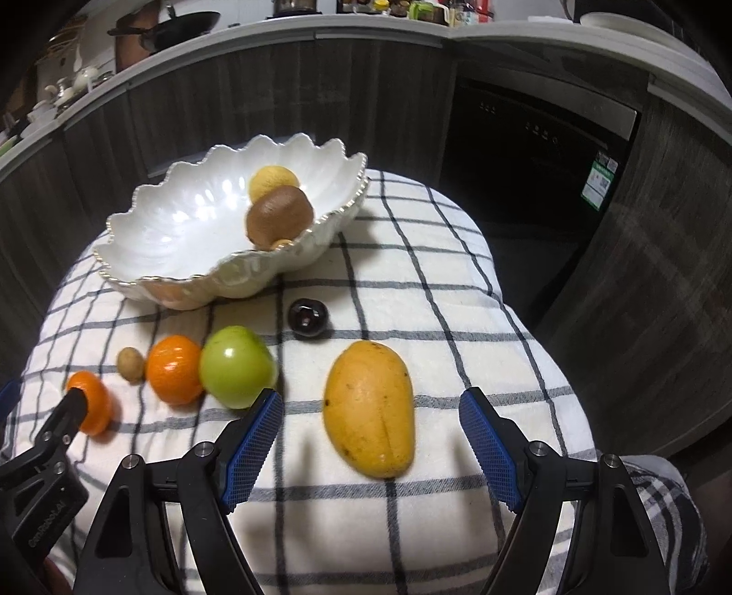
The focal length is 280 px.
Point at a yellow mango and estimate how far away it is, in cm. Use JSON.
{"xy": [368, 408], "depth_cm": 13.3}
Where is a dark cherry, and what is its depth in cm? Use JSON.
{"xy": [307, 317], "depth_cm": 18.5}
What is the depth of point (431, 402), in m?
0.170
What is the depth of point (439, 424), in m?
0.160
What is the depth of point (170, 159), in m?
0.633
